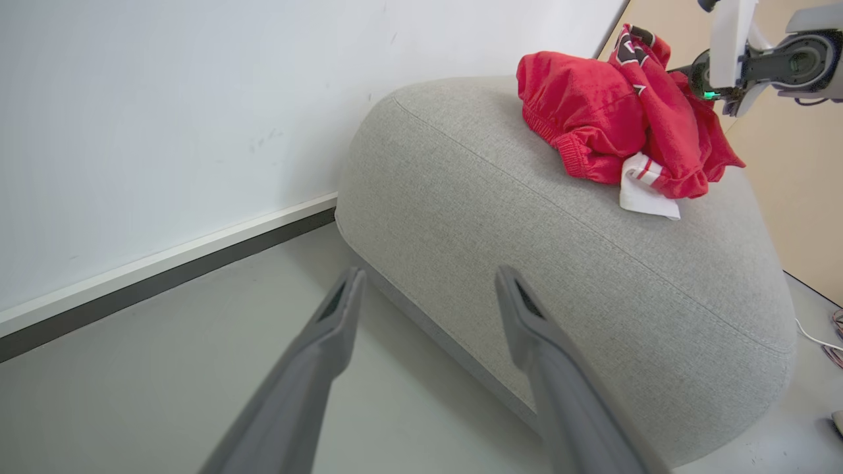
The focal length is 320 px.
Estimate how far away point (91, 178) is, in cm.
31.6
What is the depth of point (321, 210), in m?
0.621
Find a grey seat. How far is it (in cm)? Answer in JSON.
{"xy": [662, 290], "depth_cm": 28.1}
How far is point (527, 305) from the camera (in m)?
0.088
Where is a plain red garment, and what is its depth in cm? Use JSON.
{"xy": [613, 109], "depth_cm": 30.2}
